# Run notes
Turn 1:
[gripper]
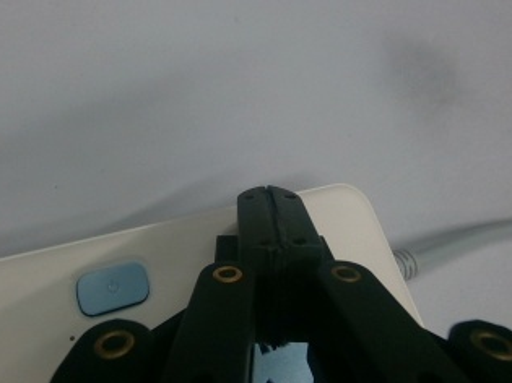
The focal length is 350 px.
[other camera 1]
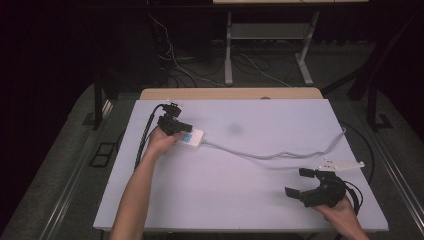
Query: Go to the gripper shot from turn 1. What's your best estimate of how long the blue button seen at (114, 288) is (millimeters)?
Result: 18 millimetres
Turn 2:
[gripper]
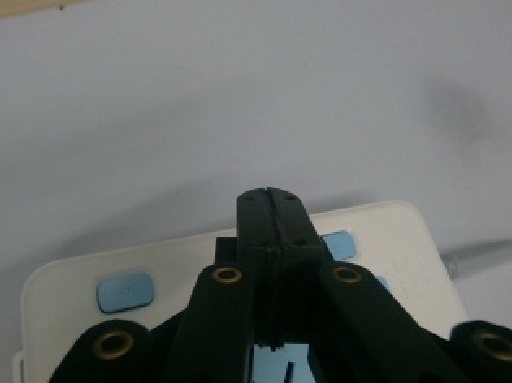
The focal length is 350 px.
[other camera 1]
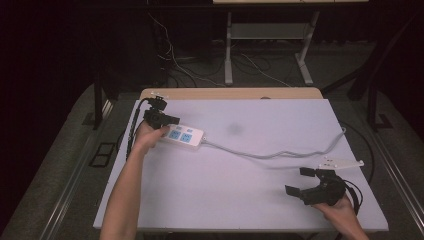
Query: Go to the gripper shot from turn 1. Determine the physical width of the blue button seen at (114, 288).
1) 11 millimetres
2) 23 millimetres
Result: 1
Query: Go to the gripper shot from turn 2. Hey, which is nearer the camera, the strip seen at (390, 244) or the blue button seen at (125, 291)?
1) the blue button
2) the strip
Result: 1
